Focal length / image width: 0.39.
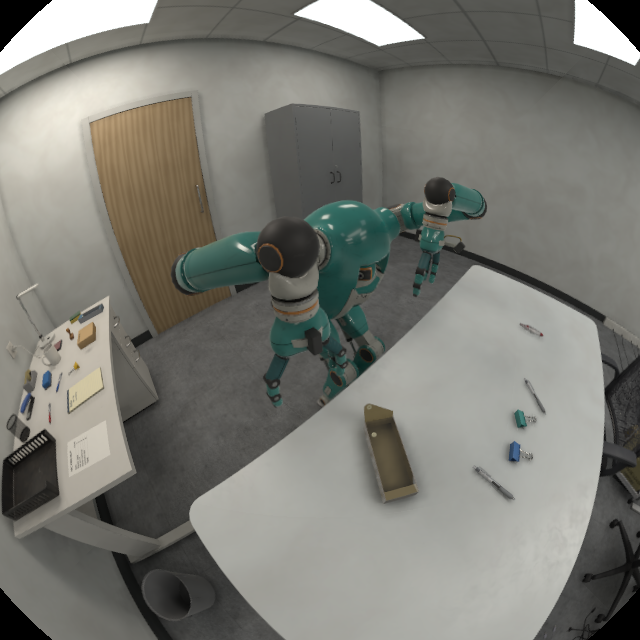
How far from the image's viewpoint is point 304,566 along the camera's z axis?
30.6 centimetres

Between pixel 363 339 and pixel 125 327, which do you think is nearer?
pixel 363 339

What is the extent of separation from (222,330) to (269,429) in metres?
1.091

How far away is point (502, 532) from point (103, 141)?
2.792m

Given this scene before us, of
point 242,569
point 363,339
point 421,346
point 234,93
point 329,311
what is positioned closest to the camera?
point 242,569

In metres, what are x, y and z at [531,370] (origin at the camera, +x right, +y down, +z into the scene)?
(0.691, 0.165, 0.606)

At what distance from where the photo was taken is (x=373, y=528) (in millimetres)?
362

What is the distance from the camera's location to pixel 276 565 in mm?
307

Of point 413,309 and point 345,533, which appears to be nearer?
point 345,533

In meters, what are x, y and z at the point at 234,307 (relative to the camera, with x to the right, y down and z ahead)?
(-0.841, -0.123, 2.376)

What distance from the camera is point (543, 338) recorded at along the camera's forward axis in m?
0.707

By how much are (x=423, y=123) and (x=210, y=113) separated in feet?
8.659

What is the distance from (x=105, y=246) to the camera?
145.2 centimetres

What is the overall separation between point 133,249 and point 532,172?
13.550 feet

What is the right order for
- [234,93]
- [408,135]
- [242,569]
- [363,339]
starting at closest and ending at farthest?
[242,569], [363,339], [234,93], [408,135]

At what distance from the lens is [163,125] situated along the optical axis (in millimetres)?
1309

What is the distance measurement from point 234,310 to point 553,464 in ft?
8.107

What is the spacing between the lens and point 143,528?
77.4cm

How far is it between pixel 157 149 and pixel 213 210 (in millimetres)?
789

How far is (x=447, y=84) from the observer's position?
185.1 centimetres

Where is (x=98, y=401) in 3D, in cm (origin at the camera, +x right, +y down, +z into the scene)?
(-80.8, 29.7, 63.1)

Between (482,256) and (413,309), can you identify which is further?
(482,256)

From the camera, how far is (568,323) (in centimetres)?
75.0
